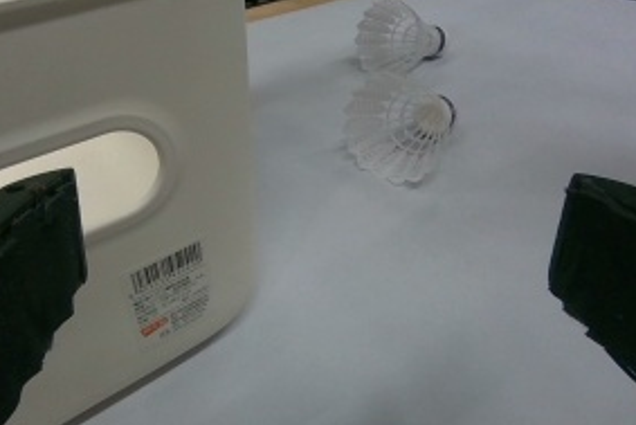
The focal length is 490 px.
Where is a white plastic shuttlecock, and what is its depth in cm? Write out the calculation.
Position in the image: (398, 41)
Endpoints: (358, 33), (444, 39)
Size in the image = sqrt((444 - 358)**2 + (39 - 33)**2) = 86 px
Physical size ~ 7.3 cm
Distance = focal length * physical size / size in the image = 490 * 7.3 / 86 = 41.6 cm
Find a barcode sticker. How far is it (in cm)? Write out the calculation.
Position in the image: (167, 284)
Endpoints: (135, 310), (205, 278)
Size in the image = sqrt((205 - 135)**2 + (310 - 278)**2) = 77 px
Physical size ~ 2.5 cm
Distance = focal length * physical size / size in the image = 490 * 2.5 / 77 = 15.9 cm
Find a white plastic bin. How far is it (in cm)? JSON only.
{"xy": [75, 70], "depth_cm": 11.0}
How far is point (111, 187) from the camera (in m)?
0.288
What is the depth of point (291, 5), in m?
0.629
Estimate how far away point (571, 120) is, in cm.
33.5
